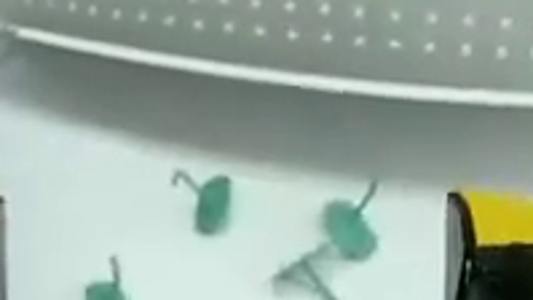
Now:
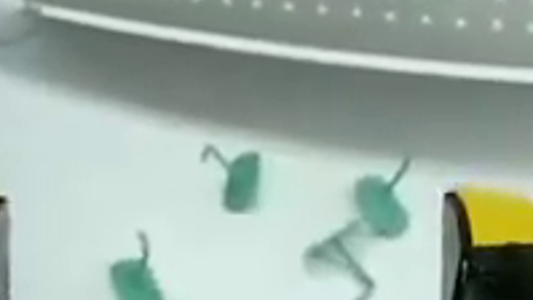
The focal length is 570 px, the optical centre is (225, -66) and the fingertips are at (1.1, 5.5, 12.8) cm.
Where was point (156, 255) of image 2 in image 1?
[128, 279]
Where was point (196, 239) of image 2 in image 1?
[168, 262]
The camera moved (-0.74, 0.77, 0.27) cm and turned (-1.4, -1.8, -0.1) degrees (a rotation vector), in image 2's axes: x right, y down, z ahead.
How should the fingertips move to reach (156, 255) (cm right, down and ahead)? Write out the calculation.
Same point in image 1: (128, 279)
Lens distortion: too large to triangulate
Depth ~ 30.0 cm
Right of the camera ~ -4.1 cm
Down from the camera ~ 19.3 cm
Offset = (right, down, depth) - fingertips = (-4.1, 19.3, 30.0) - (1.1, 5.5, 12.8) = (-5.2, 13.8, 17.2) cm
Is that point where the fingertips would close? no
